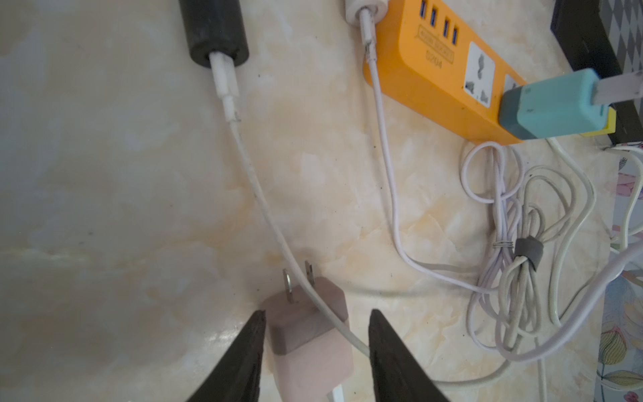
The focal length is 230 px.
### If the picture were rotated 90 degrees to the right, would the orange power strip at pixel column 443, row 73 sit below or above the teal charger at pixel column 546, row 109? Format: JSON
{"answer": "above"}

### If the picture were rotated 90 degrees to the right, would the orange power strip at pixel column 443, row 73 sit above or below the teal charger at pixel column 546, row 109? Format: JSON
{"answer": "above"}

